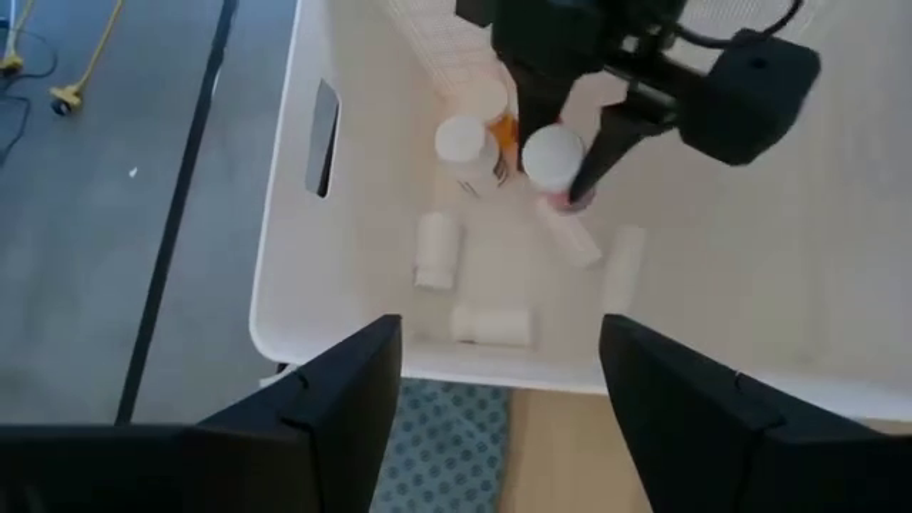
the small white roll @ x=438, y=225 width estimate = 0.040 metres
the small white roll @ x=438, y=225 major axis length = 0.071 metres
